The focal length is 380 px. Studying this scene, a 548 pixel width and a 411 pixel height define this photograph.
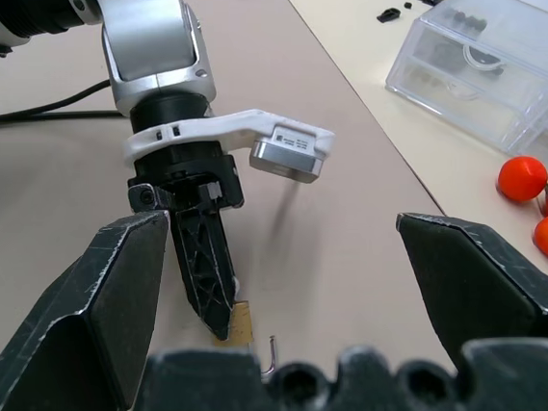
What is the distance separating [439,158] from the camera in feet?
1.28

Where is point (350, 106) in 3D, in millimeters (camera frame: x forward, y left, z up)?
(418, -83, 108)

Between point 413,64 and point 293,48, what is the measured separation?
0.473ft

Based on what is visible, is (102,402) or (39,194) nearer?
(102,402)

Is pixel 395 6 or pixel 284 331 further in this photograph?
pixel 395 6

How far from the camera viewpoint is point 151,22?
192mm

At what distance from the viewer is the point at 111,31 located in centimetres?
19.0

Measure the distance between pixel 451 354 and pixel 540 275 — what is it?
2.8 centimetres

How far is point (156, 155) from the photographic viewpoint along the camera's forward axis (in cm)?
19.1

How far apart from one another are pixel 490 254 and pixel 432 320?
28mm

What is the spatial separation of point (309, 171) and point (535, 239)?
0.25 meters

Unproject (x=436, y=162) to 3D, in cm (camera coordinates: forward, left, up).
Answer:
(38.4, -16.1, 4.3)

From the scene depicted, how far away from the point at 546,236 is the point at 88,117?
1.323 feet

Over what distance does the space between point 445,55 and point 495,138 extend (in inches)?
4.07

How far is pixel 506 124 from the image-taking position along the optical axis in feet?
1.32

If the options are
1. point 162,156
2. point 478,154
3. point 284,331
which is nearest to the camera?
point 162,156

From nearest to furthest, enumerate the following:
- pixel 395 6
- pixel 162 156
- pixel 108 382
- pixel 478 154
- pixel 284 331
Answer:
pixel 108 382 → pixel 162 156 → pixel 284 331 → pixel 478 154 → pixel 395 6

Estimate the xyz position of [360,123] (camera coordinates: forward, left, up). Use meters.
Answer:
(0.402, -0.091, 0.086)

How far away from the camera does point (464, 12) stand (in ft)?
1.67

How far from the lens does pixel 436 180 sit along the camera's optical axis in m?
0.37

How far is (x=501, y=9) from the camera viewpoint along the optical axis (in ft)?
1.62

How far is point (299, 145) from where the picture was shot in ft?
0.67

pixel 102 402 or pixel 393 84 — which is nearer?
pixel 102 402
